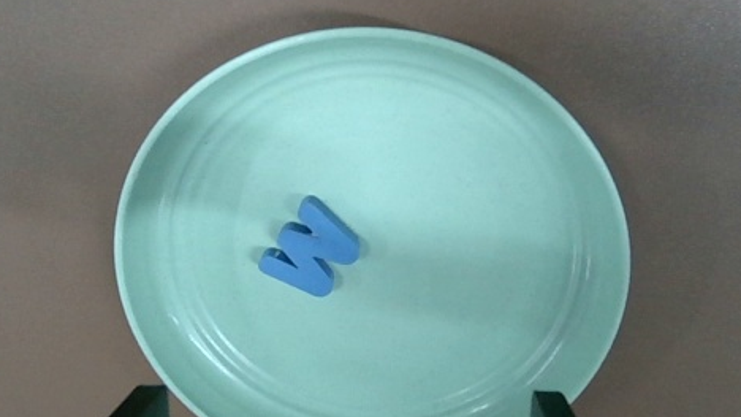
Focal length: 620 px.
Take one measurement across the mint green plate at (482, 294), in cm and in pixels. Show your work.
Physical size ≈ 19.6 cm
Edge pixels: (116, 254), (627, 254)
Size in the image = 627 − 116 = 511 px
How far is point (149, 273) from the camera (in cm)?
25.1
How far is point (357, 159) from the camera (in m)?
0.245
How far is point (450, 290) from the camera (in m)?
0.265
